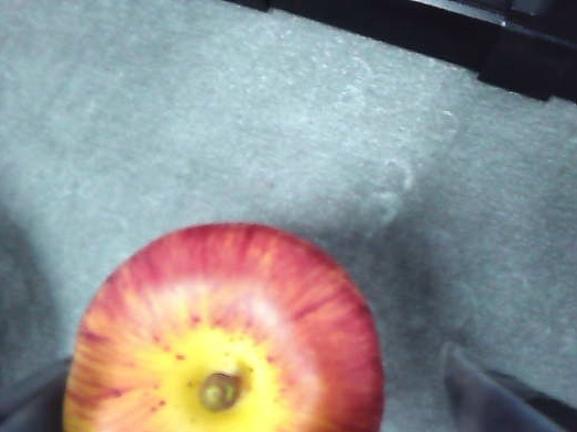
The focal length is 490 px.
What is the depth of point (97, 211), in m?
0.171
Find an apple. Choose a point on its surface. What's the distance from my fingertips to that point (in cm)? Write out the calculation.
Where the fingertips would meet: at (274, 357), depth ≈ 13.4 cm
Apple: at (224, 379), depth ≈ 9.4 cm
Forward = object depth − fingertip depth = 9.4 − 13.4 = -4.0 cm
Right of the fingertips ≈ -1.0 cm
Down from the fingertips ≈ -0.4 cm
Straight-line distance = √(forward² + right² + down²) = √((-4.0)² + (-1.0)² + (-0.4)²) = 4.1 cm
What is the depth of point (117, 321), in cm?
9.6
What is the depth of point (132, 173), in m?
0.173
